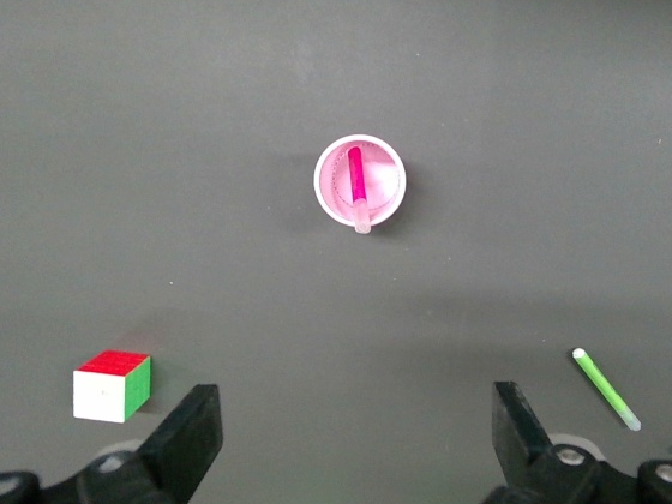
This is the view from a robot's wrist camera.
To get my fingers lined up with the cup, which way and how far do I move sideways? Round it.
2 inches left
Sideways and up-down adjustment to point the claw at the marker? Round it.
1 inch left and 4 inches up
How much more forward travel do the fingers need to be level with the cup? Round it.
Approx. 13 inches
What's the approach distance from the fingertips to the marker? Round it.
Approx. 12 inches
